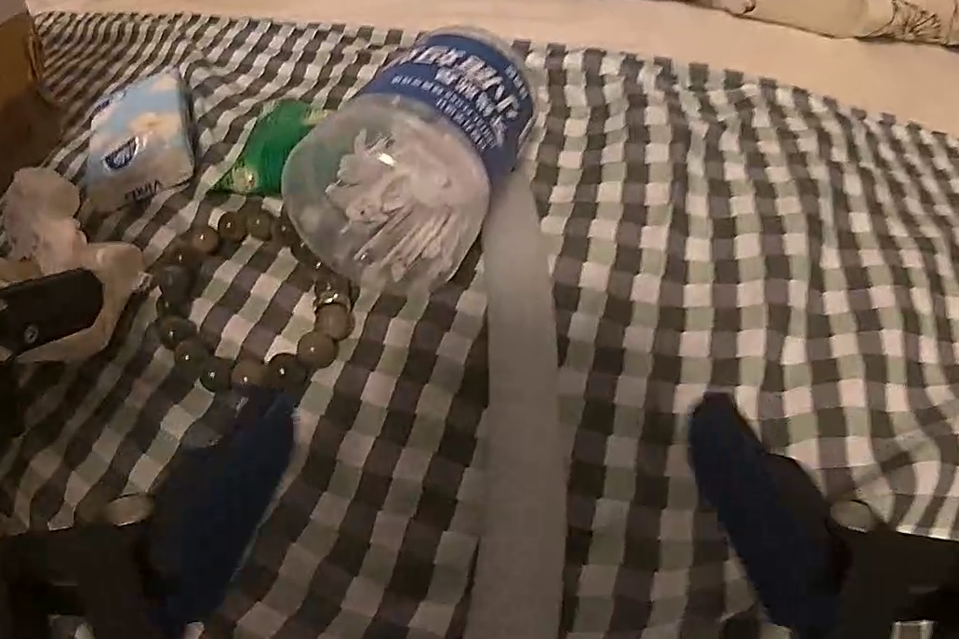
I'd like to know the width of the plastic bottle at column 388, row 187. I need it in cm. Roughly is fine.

5 cm.

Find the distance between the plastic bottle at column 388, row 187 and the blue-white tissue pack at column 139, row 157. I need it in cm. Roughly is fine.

12 cm.

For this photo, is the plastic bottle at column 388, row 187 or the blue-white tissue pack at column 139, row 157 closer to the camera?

The plastic bottle.

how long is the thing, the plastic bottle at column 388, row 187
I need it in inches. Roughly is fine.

4 in.

